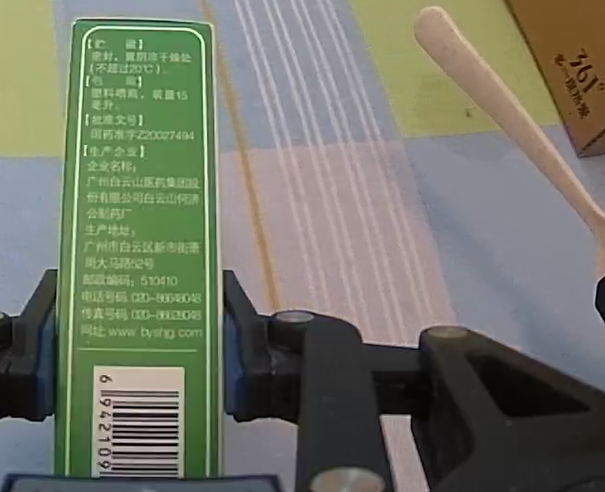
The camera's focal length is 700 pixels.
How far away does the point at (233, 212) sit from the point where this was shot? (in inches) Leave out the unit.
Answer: 10.7
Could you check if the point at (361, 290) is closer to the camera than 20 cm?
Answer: Nope
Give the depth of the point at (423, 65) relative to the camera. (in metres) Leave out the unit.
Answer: 0.338
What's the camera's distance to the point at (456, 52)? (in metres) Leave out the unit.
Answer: 0.217
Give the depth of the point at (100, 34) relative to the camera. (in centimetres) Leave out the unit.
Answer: 12.9
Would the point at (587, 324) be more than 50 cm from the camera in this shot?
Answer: Nope
